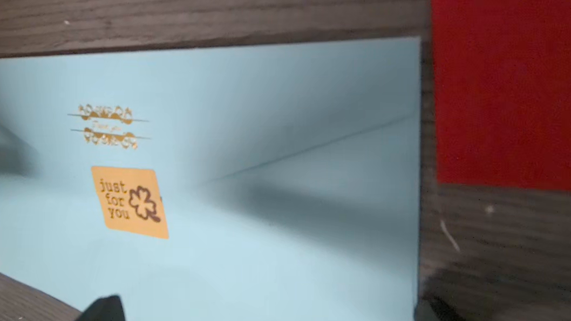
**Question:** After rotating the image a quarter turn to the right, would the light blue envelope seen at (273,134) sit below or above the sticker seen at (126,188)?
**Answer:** Below.

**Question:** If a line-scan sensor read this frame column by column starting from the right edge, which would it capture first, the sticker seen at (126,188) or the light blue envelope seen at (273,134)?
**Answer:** The light blue envelope.

